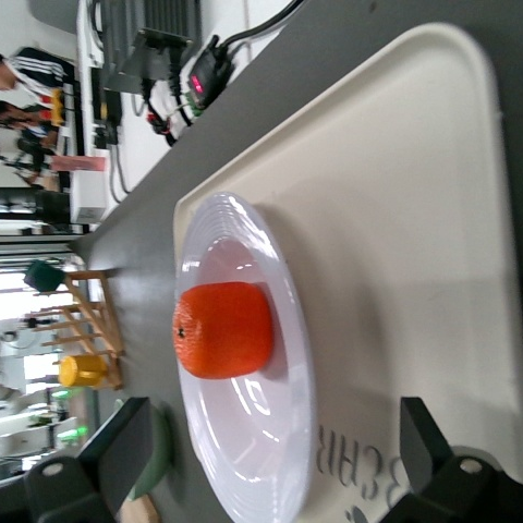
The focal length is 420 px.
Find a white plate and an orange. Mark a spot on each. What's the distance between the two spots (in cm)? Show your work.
White plate: pixel (252, 422), depth ~ 33.8 cm
Orange: pixel (222, 321), depth ~ 27.1 cm
Difference in the image plane ~ 9.1 cm
Depth difference = 33.8 - 27.1 = 6.7 cm
Total distance = sqrt(difference in the image plane**2 + depth difference**2) = sqrt(9.1**2 + 6.7**2) = 11.3 cm
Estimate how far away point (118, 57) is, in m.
0.50
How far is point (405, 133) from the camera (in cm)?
18.6
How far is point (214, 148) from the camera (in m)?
0.39
